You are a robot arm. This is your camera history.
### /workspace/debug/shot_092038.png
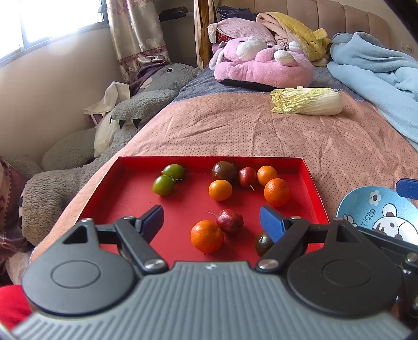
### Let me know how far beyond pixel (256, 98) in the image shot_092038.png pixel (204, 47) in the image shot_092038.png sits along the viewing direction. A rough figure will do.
66 centimetres.

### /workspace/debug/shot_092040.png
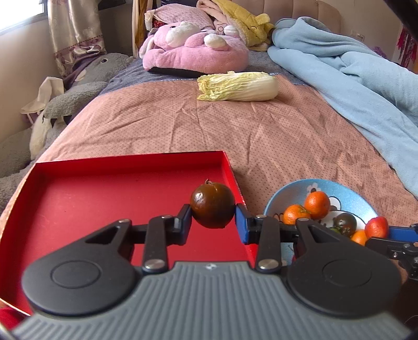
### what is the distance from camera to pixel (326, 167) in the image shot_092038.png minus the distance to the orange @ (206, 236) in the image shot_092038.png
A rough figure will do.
12 centimetres.

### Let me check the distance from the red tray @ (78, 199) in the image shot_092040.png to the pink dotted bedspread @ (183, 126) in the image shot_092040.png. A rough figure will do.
24 centimetres.

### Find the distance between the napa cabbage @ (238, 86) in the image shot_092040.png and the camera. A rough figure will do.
45 centimetres.

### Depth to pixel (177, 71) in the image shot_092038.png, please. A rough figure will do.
125 centimetres.

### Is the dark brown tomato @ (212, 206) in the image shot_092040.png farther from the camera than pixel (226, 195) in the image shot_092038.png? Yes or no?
No.

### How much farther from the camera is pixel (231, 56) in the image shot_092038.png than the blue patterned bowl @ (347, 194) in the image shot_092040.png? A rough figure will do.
40 centimetres.

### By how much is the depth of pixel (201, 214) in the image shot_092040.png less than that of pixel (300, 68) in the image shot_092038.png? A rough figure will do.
38 centimetres.

